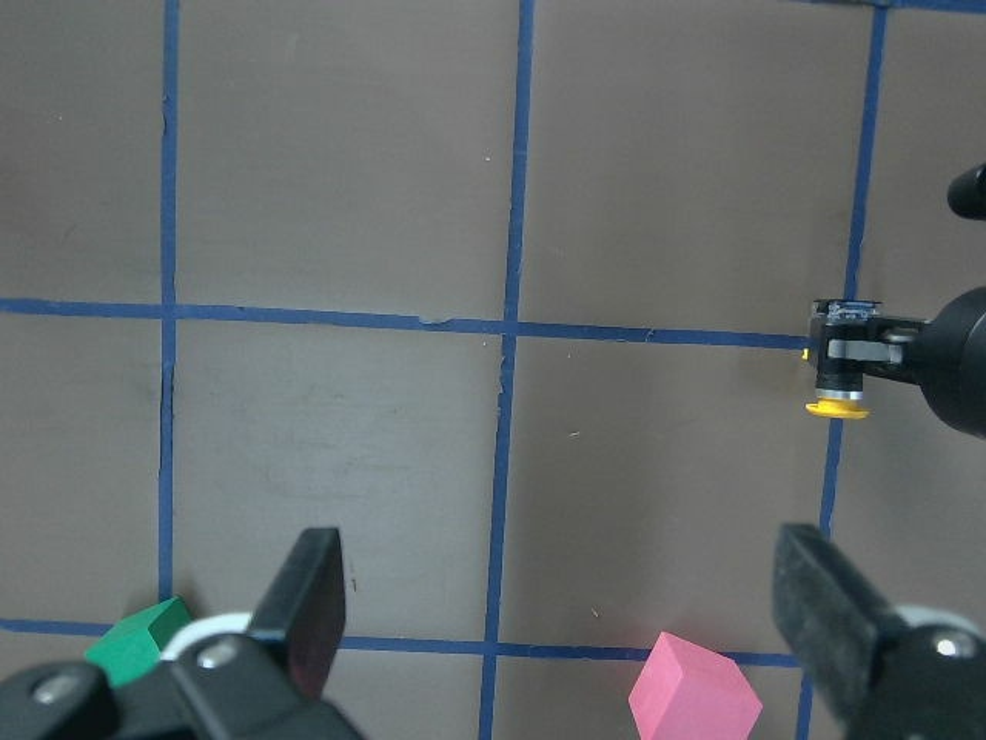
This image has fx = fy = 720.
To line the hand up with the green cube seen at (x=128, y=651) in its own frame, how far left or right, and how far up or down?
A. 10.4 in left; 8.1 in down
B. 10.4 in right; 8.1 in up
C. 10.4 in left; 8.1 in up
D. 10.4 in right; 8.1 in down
A
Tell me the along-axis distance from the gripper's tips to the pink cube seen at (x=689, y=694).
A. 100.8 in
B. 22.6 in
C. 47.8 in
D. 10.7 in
D
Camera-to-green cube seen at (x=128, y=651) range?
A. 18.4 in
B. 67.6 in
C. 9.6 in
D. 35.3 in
A
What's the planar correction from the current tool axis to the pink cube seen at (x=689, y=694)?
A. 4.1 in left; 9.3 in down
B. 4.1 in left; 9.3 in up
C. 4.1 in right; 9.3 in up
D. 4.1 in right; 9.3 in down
D
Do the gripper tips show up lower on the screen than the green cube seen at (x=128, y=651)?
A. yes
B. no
B
